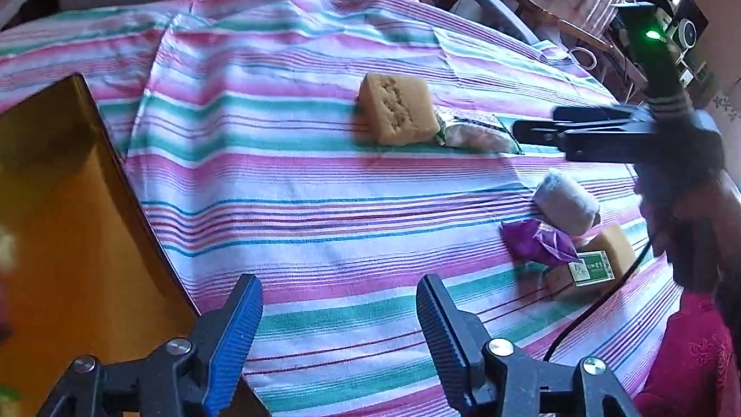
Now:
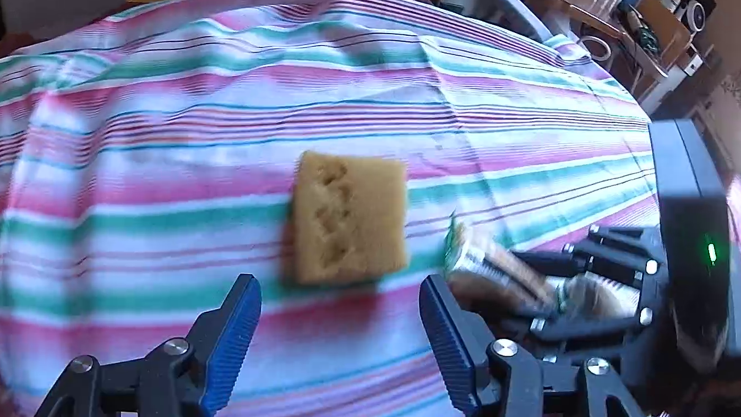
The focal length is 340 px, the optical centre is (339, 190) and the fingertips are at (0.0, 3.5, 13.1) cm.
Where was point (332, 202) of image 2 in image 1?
[390, 96]
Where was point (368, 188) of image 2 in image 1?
[409, 89]
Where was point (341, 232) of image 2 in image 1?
[400, 110]
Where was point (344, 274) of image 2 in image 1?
[406, 133]
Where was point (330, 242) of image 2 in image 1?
[395, 115]
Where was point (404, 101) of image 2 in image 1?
[423, 64]
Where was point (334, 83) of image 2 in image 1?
[377, 49]
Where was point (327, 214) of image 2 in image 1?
[389, 102]
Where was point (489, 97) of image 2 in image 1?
[482, 71]
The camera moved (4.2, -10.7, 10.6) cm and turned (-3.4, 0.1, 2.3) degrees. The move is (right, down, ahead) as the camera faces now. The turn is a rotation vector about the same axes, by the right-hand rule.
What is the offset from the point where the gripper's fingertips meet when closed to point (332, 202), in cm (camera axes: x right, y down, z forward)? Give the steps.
Same point in image 1: (390, 96)
Lens distortion: small
Without the rotation = (390, 96) rotated by (3.4, -0.1, -2.3) degrees = (386, 72)
Parallax in y = 72 − 202 = -130 px
Pixels from centre = 72 − 190 = -118 px
Depth = (focal length × move down − pixels from centre × move ahead) ÷ parallax = (340 × (-10.7) − (-118) × 10.6) ÷ (-130) = (-3638 − (-1250.8)) ÷ (-130) = -2387.2 ÷ (-130) = 18.4 cm
Right of the camera = (x − centre x) × depth ÷ focal length = (332 − 339) × 18.4 ÷ 340 = -0.4 cm
Down from the camera = (y − centre y) × depth ÷ focal length = (202 − 190) × 18.4 ÷ 340 = 0.6 cm
Offset = (right, down, depth) − fingertips = (-0.4, 0.6, 18.4) − (0.0, 3.5, 13.1) = (-0.4, -2.9, 5.3) cm
If I closed now, would that point be between the fingertips? no
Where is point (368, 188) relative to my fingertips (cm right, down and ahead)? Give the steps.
Same point in image 1: (409, 89)
Lens distortion: small
Without the rotation = (409, 89) rotated by (3.4, -0.1, -2.3) degrees = (405, 64)
Parallax in y = 64 − 188 = -124 px
Pixels from centre = 64 − 190 = -126 px
Depth = (focal length × move down − pixels from centre × move ahead) ÷ parallax = (340 × (-10.7) − (-126) × 10.6) ÷ (-124) = (-3638 − (-1335.6)) ÷ (-124) = -2302.4 ÷ (-124) = 18.6 cm
Right of the camera = (x − centre x) × depth ÷ focal length = (368 − 339) × 18.6 ÷ 340 = 1.6 cm
Down from the camera = (y − centre y) × depth ÷ focal length = (188 − 190) × 18.6 ÷ 340 = -0.1 cm
Offset = (right, down, depth) − fingertips = (1.6, -0.1, 18.6) − (0.0, 3.5, 13.1) = (1.6, -3.6, 5.5) cm
If I closed now, would that point be between the fingertips? no
